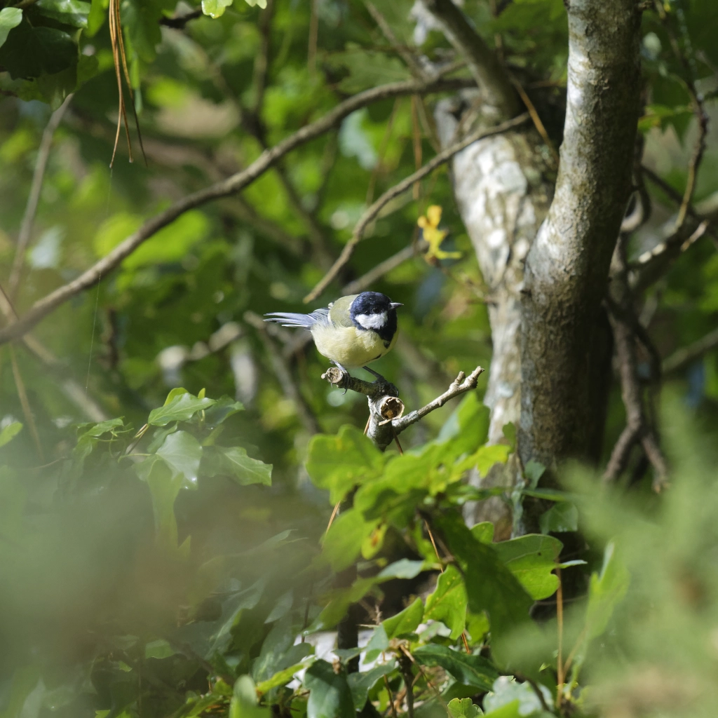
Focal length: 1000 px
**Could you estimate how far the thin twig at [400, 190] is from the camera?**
Approximately 1063 mm.

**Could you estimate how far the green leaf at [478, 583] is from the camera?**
Approximately 703 mm.

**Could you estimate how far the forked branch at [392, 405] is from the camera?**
Approximately 806 mm.

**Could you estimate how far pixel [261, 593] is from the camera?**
Approximately 821 mm.

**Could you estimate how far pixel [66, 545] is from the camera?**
Approximately 797 mm.

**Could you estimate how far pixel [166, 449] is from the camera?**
Approximately 796 mm.

